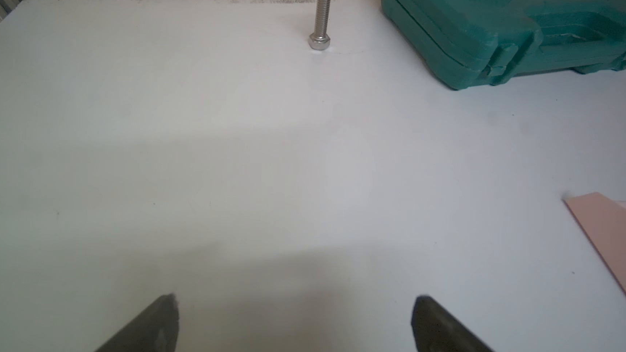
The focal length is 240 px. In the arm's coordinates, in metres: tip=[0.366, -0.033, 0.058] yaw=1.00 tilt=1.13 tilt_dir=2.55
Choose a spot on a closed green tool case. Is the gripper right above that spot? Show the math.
Closed green tool case: pixel (514, 30)
Spot straight below the gripper: (290, 325)
Offset right in the picture: about 0.188 m
Offset up in the picture: about 0.199 m
Picture right, in the arm's axes = (cos(yaw), sin(yaw)) = (cos(1.00), sin(1.00)) = (0.540, 0.841)
Picture up, in the arm's axes = (-sin(yaw), cos(yaw)) = (-0.841, 0.540)
Move = offset right * picture right + offset up * picture up = 0.188 * (0.540, 0.841) + 0.199 * (-0.841, 0.540) = (-0.066, 0.266) m
Target = tip + move = (0.366, -0.033) + (-0.066, 0.266) = (0.300, 0.233) m
Distance to move = sqrt((-0.066)^2 + 0.266^2) = 0.274 m
Lined up (within 0.02 m)? 0.274 >= 0.02, so no
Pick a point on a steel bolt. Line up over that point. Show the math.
Steel bolt: pixel (321, 15)
Spot straight below the gripper: (290, 325)
Offset right in the picture: about 0.027 m
Offset up in the picture: about 0.256 m
Picture right, in the arm's axes = (cos(yaw), sin(yaw)) = (cos(1.00), sin(1.00)) = (0.540, 0.841)
Picture up, in the arm's axes = (-sin(yaw), cos(yaw)) = (-0.841, 0.540)
Move = offset right * picture right + offset up * picture up = 0.027 * (0.540, 0.841) + 0.256 * (-0.841, 0.540) = (-0.201, 0.161) m
Target = tip + move = (0.366, -0.033) + (-0.201, 0.161) = (0.165, 0.128) m
Distance to move = sqrt((-0.201)^2 + 0.161^2) = 0.258 m
Lined up before moving (within 0.02 m)? 0.258 >= 0.02, so no
